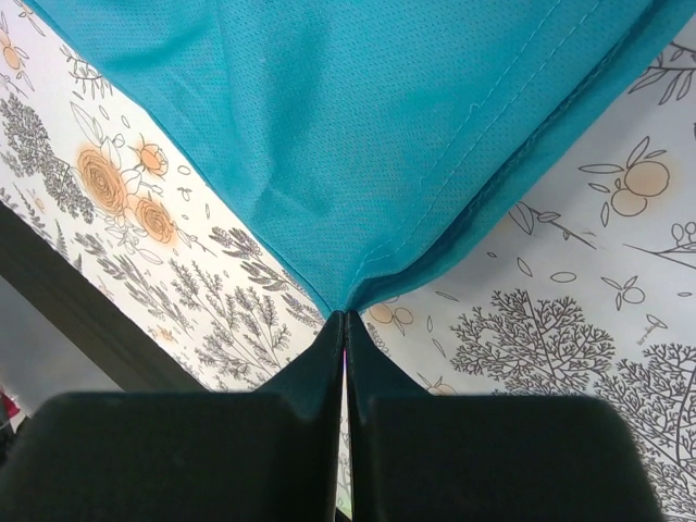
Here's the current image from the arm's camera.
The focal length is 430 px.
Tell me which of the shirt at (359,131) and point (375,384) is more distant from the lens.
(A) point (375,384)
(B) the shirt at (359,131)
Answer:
(B) the shirt at (359,131)
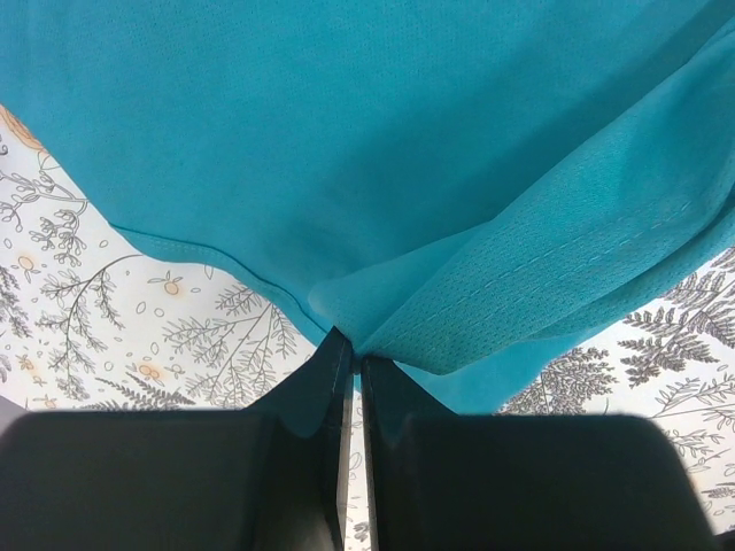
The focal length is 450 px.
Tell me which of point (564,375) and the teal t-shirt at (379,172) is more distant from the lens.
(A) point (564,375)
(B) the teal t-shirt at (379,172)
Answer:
(A) point (564,375)
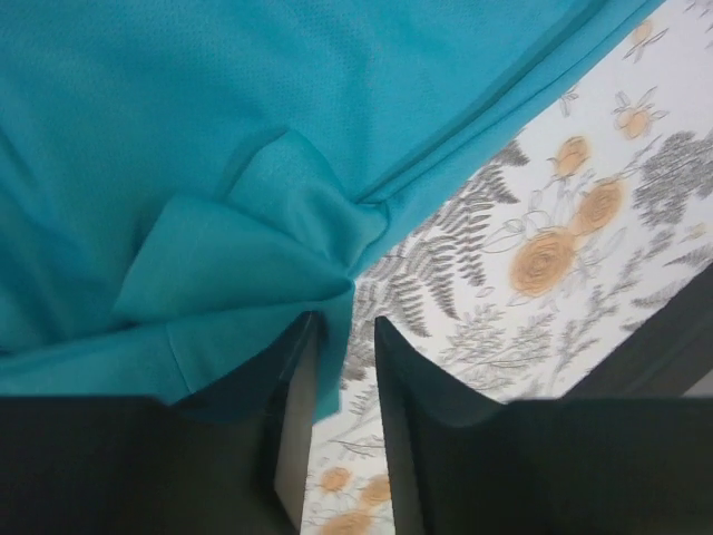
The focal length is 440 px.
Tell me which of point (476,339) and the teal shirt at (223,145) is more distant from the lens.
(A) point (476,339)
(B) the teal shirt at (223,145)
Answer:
(A) point (476,339)
